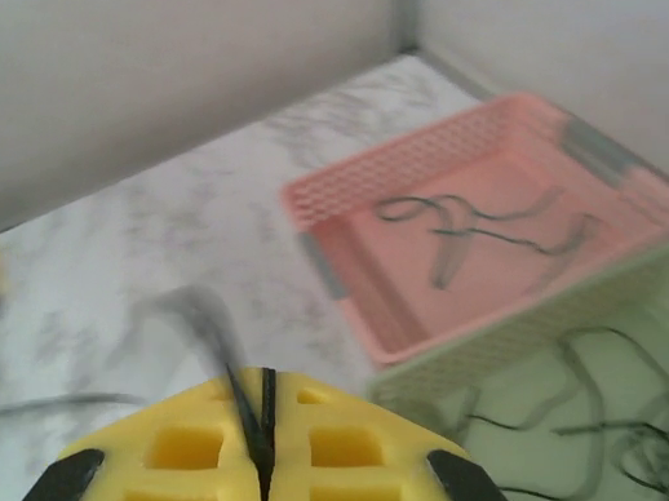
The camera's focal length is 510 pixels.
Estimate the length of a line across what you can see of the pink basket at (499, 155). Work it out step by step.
True size ~ 30.1 cm
Edges: (324, 281), (631, 153)
Size in the image = sqrt((631 - 324)**2 + (281 - 153)**2) = 333 px
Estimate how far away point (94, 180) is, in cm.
74.6
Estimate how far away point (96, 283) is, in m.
0.575
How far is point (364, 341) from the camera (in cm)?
38.1
